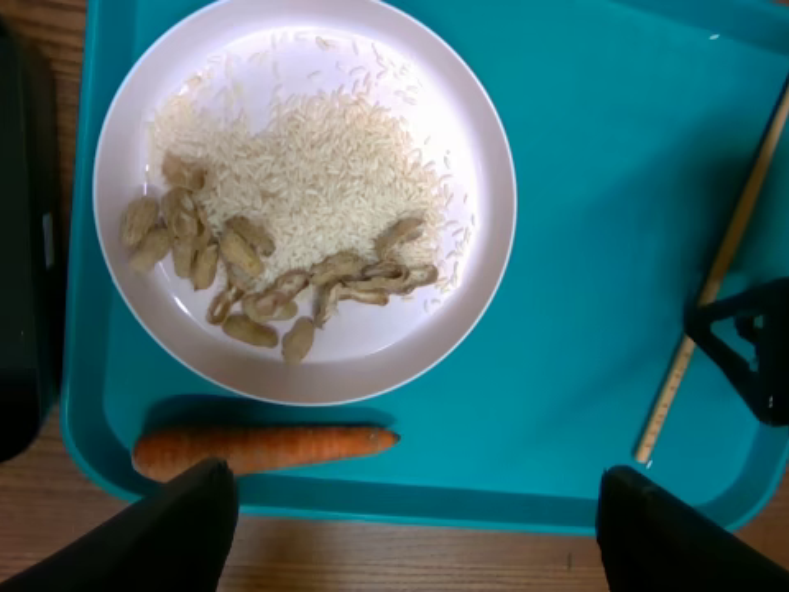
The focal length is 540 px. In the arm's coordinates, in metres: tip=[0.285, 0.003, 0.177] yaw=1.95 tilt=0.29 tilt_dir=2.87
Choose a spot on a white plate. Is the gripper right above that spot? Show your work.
White plate: at (262, 43)
Going straight down, the gripper lands at: (354, 290)
Gap right in the image ≈ -0.038 m
Gap up in the image ≈ 0.110 m
Image right, in the arm's axes = (cos(yaw), sin(yaw)) = (cos(1.95), sin(1.95)) = (-0.370, 0.929)
Image up, in the arm's axes = (-sin(yaw), cos(yaw)) = (-0.929, -0.370)
Move = gap right × image right + gap up × image up = -0.038 × (-0.370, 0.929) + 0.110 × (-0.929, -0.370) = (-0.088, -0.076) m
Goal = tip + move = (0.285, 0.003) + (-0.088, -0.076) = (0.197, -0.073) m
Distance to move = √((-0.088)² + (-0.076)²) = 0.116 m
Lined up (within 0.02 m)? 0.116 ≥ 0.02, so no
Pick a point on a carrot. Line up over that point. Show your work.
Carrot: at (258, 449)
Going straight down, the gripper lands at: (354, 290)
Gap right in the image ≈ -0.049 m
Gap up in the image ≈ -0.080 m
Image right, in the arm's axes = (cos(yaw), sin(yaw)) = (cos(1.95), sin(1.95)) = (-0.370, 0.929)
Image up, in the arm's axes = (-sin(yaw), cos(yaw)) = (-0.929, -0.370)
Move = gap right × image right + gap up × image up = -0.049 × (-0.370, 0.929) + (-0.080) × (-0.929, -0.370) = (0.092, -0.016) m
Goal = tip + move = (0.285, 0.003) + (0.092, -0.016) = (0.377, -0.013) m
Distance to move = √(0.092² + (-0.016)²) = 0.093 m
Lined up already (within 0.02 m)? 0.093 ≥ 0.02, so no
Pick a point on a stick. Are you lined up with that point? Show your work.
Stick: at (748, 198)
Going straight down, the gripper lands at: (354, 290)
Gap right in the image ≈ 0.220 m
Gap up in the image ≈ 0.044 m
Image right, in the arm's axes = (cos(yaw), sin(yaw)) = (cos(1.95), sin(1.95)) = (-0.370, 0.929)
Image up, in the arm's axes = (-sin(yaw), cos(yaw)) = (-0.929, -0.370)
Move = gap right × image right + gap up × image up = 0.220 × (-0.370, 0.929) + 0.044 × (-0.929, -0.370) = (-0.122, 0.188) m
Goal = tip + move = (0.285, 0.003) + (-0.122, 0.188) = (0.163, 0.191) m
Distance to move = √((-0.122)² + 0.188²) = 0.224 m
Lined up (within 0.02 m)? 0.224 ≥ 0.02, so no
